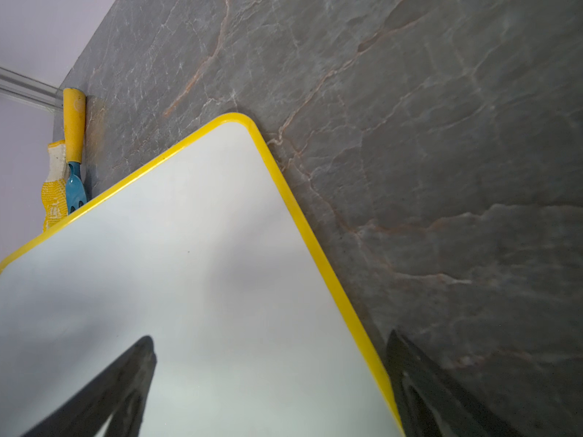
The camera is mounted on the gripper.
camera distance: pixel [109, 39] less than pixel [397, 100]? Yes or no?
no
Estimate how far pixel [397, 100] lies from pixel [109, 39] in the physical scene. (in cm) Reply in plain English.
Looks like 36.4 cm.
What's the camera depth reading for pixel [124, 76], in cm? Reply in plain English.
About 25.1 cm.
